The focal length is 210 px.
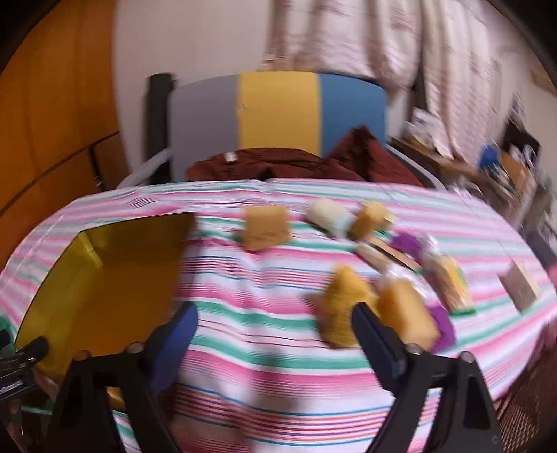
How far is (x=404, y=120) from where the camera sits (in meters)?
1.079

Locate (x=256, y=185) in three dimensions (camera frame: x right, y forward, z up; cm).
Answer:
(-3.9, 48.5, 13.5)

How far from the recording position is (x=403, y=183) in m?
0.693

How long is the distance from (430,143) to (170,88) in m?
1.542

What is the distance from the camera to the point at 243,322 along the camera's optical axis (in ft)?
0.727

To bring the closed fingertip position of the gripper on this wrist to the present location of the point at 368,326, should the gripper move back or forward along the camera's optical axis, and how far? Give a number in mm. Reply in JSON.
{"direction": "back", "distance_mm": 45}

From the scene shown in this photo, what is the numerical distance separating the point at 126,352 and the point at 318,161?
38.54 inches

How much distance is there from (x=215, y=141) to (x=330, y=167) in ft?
1.931

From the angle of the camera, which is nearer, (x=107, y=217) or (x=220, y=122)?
(x=107, y=217)

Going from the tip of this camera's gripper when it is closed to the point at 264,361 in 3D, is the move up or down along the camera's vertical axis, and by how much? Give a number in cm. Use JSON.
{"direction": "down", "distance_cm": 7.8}

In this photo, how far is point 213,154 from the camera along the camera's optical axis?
946 mm

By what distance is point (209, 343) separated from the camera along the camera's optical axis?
19.3 centimetres

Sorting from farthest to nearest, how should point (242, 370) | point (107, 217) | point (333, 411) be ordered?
point (107, 217)
point (242, 370)
point (333, 411)

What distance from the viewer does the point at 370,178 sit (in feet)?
2.464

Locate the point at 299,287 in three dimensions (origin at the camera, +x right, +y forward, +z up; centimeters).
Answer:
(3.3, 25.4, -5.3)

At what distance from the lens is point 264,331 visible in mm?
209

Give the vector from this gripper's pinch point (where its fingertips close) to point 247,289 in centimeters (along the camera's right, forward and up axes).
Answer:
(-3.2, 12.3, -1.9)

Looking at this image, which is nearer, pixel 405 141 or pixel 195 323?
pixel 195 323

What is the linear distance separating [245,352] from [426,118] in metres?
1.413

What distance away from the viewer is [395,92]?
962 mm

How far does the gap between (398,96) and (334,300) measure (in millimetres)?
1501

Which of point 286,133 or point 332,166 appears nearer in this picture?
point 332,166

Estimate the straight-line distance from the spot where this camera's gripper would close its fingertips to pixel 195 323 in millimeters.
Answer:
50

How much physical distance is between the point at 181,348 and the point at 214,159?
948mm

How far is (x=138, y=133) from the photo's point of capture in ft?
3.593

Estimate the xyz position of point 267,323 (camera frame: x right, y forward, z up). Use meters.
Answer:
(-0.005, 0.215, -0.085)

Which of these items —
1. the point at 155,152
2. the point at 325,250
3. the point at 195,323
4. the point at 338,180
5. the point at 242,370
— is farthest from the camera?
the point at 155,152
